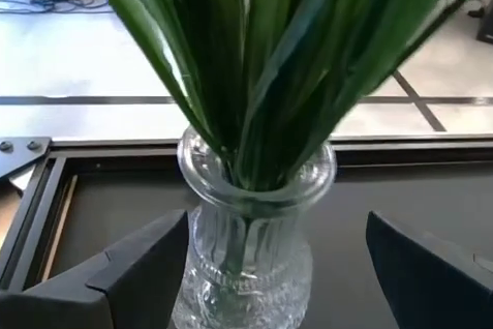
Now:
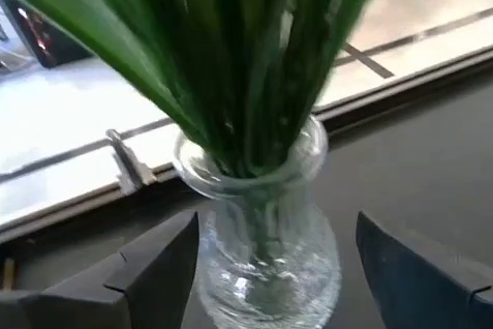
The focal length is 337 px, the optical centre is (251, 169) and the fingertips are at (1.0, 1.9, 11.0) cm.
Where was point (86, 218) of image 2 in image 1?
[147, 161]
